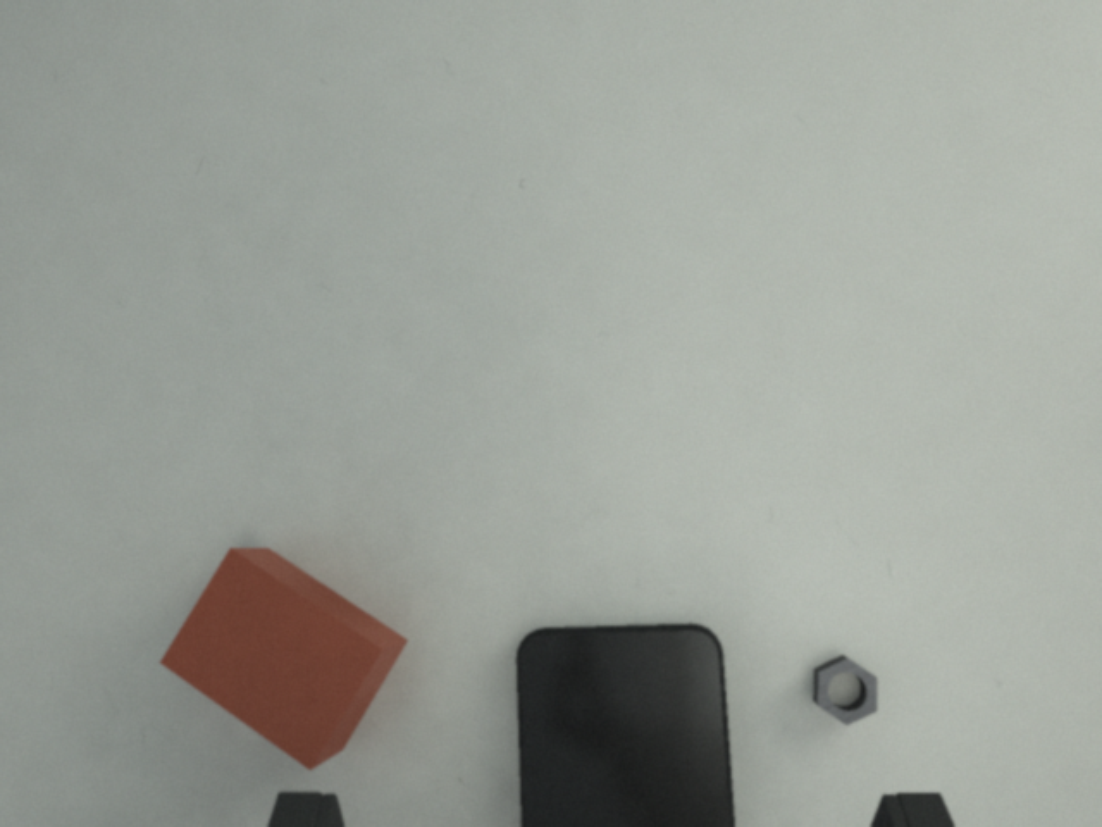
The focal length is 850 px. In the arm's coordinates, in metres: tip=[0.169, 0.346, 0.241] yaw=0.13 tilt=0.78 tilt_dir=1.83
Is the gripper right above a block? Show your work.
Block: at (283, 653)
Spot straight below the gripper: (642, 659)
Offset right in the picture ≈ -0.124 m
Offset up in the picture ≈ 0.004 m
Picture right, in the arm's axes = (cos(yaw), sin(yaw)) = (cos(0.13), sin(0.13)) = (0.992, 0.130)
Picture up, in the arm's axes = (-sin(yaw), cos(yaw)) = (-0.130, 0.992)
Move = offset right × picture right + offset up × picture up = -0.124 × (0.992, 0.130) + 0.004 × (-0.130, 0.992) = (-0.124, -0.012) m
New position = tip + move = (0.169, 0.346) + (-0.124, -0.012) = (0.045, 0.334) m
Distance to move = √((-0.124)² + (-0.012)²) = 0.125 m
Lined up (within 0.02 m)? 0.125 ≥ 0.02, so no
